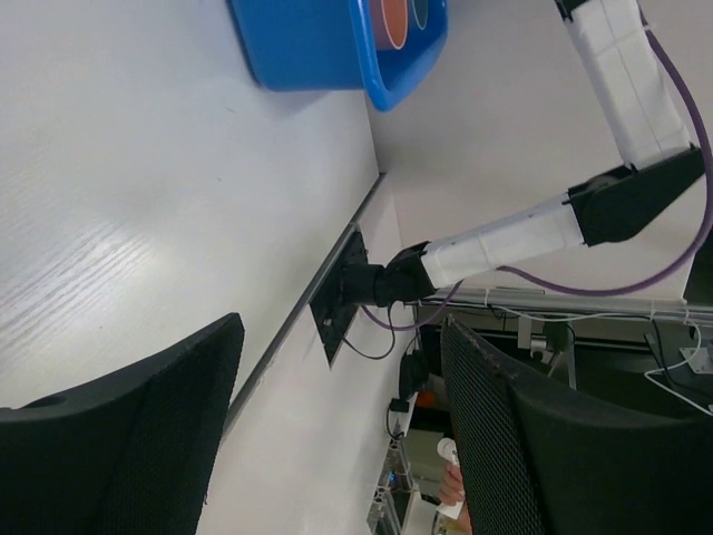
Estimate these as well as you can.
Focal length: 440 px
| depth at point (136,326) (m) | 0.334 |
| Euclidean point (558,302)–point (331,208) (m) | 0.530 |
| 3D dist point (136,326) to point (368,478) (m) | 0.635 |
| point (530,227) camera distance (m) | 0.507 |
| point (617,357) compared to point (558,302), nearer | point (558,302) |
